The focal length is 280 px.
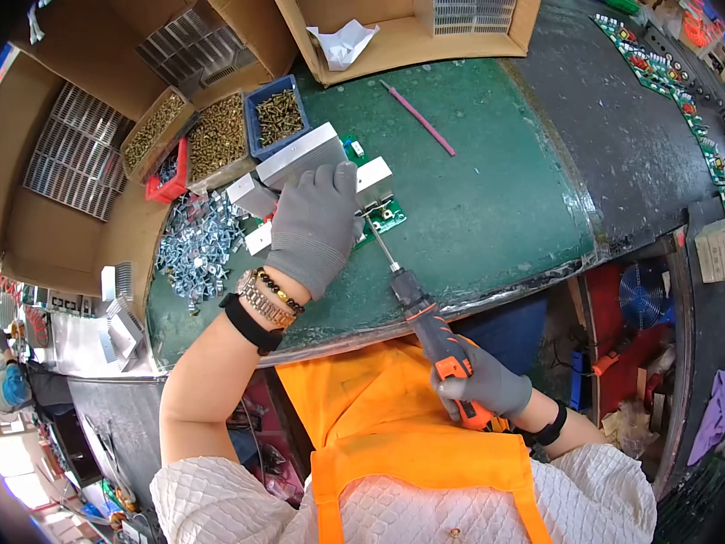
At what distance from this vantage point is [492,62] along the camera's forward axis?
1.199ft

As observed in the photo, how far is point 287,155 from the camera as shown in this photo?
302mm

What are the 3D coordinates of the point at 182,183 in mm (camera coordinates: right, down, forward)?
(-314, -149, 389)

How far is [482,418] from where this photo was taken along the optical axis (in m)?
0.284

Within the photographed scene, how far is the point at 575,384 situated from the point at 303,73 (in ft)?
4.667

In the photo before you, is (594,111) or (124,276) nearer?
(594,111)

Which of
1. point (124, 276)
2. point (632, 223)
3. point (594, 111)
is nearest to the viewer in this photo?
point (632, 223)

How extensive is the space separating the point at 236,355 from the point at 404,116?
0.396m

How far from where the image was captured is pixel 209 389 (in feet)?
0.737

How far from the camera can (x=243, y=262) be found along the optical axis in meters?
0.402

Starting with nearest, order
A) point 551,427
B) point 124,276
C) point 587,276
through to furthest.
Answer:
1. point 551,427
2. point 124,276
3. point 587,276

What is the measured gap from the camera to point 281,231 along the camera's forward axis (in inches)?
10.67

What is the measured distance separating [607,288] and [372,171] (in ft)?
2.830

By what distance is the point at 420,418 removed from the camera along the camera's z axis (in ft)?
1.172

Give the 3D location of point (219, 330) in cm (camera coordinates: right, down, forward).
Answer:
(-14.5, 6.0, 25.1)

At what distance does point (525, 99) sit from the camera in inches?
13.68

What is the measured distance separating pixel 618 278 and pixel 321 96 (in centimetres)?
96.9

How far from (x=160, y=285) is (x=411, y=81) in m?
0.577

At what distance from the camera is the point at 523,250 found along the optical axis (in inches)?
13.16

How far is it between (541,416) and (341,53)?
0.626m

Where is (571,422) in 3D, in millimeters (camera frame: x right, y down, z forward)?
(287, 215, 263)

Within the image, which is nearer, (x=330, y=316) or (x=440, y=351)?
(x=440, y=351)
